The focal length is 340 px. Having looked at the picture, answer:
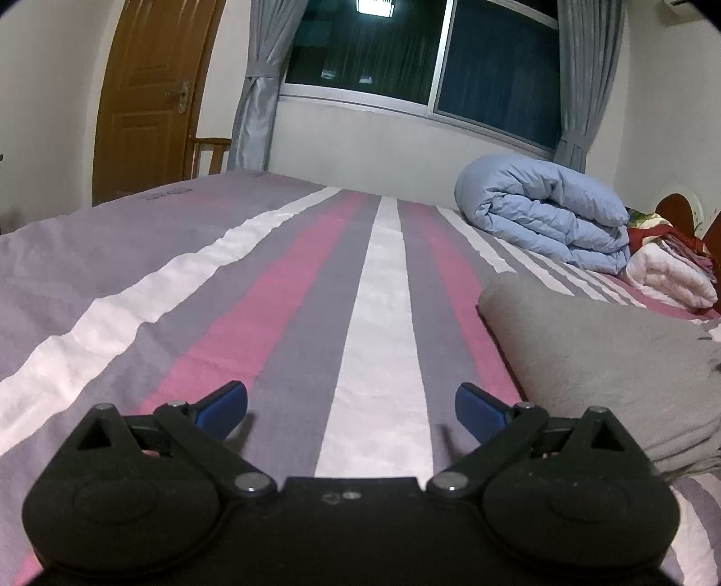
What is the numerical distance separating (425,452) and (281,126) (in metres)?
1.723

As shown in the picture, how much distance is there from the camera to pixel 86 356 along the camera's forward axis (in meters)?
0.161

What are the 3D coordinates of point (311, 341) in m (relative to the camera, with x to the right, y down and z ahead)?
(-0.030, 0.023, 0.231)

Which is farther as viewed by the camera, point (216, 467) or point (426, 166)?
point (426, 166)

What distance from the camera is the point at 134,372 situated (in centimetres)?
16.3

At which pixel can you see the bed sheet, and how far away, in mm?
[253, 288], 293 mm

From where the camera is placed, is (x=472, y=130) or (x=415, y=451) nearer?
(x=415, y=451)

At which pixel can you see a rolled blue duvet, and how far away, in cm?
(545, 211), 77.2 cm

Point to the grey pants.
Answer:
(599, 355)

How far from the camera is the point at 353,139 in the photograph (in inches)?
60.02

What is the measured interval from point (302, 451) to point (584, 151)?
2001mm

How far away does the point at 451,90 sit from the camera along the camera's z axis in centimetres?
143.1

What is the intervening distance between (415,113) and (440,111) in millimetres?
137

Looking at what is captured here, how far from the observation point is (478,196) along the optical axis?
81.5 cm

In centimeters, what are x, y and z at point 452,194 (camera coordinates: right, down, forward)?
(51.0, -58.8, 161.3)

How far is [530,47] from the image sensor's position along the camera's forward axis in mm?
1263

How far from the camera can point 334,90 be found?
1446mm

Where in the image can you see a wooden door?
[149,94]

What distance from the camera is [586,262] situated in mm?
788

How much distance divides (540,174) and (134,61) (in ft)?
7.079

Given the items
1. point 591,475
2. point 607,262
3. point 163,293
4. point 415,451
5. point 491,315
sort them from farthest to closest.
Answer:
point 607,262, point 491,315, point 163,293, point 415,451, point 591,475
